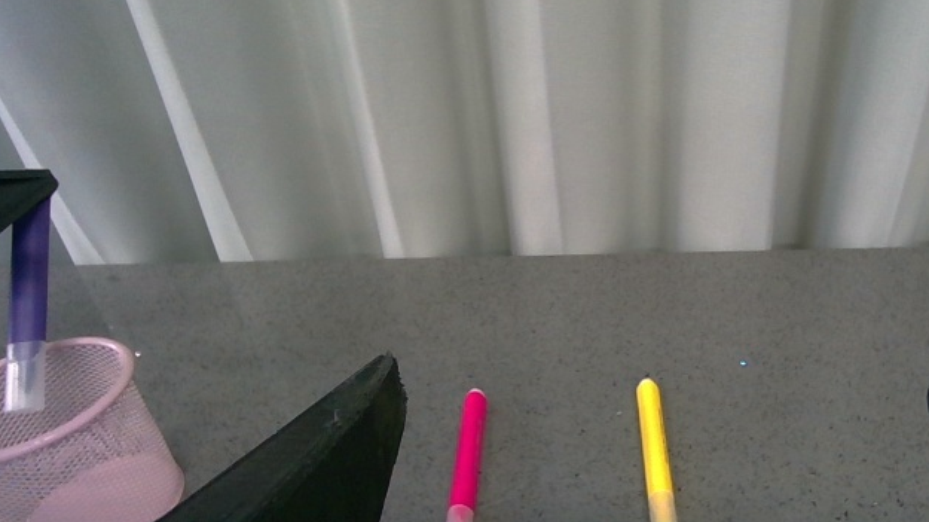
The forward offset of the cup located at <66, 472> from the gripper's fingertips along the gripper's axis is 22.5 centimeters.
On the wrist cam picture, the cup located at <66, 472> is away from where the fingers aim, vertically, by 21.8 centimeters down.
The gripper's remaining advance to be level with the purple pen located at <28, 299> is 22.8 centimeters.
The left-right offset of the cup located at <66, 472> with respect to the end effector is 22.6 centimeters to the left.
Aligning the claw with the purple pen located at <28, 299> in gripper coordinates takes 21.9 centimeters to the left and 13.7 centimeters down.
